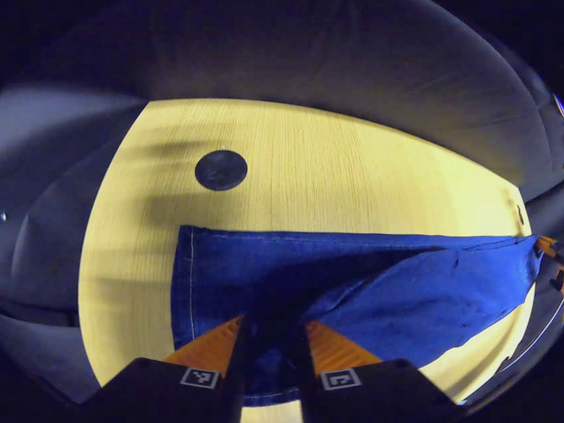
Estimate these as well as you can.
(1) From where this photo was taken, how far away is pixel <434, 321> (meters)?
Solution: Approximately 0.133 meters
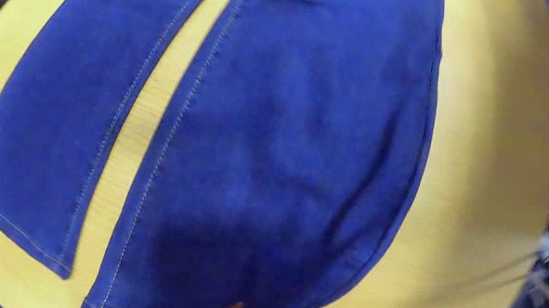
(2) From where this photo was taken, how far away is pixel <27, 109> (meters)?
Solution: Approximately 0.196 meters
